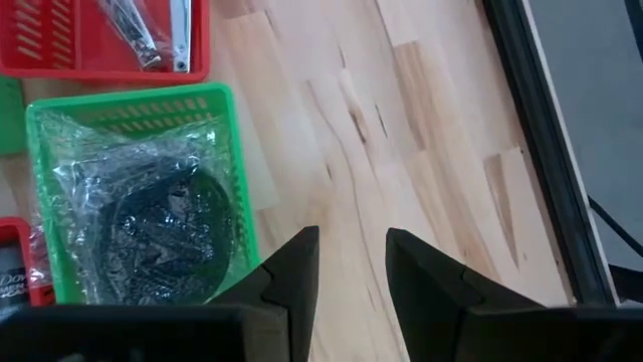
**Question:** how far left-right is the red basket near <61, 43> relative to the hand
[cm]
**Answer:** About 18.8cm to the left, I think.

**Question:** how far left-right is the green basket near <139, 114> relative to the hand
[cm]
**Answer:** About 12.4cm to the left, I think.

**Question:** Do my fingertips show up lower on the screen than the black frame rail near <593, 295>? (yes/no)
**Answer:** No.

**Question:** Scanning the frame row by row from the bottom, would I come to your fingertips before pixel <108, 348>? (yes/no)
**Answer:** No.

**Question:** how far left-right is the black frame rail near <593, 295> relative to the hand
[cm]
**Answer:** About 23.5cm to the right, I think.

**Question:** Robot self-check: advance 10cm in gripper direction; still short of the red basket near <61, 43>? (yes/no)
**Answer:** Yes

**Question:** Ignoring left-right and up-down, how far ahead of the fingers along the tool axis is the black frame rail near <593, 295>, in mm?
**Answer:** Looks like 143mm.

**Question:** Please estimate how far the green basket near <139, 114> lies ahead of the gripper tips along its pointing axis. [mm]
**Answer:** About 106mm, forward only.

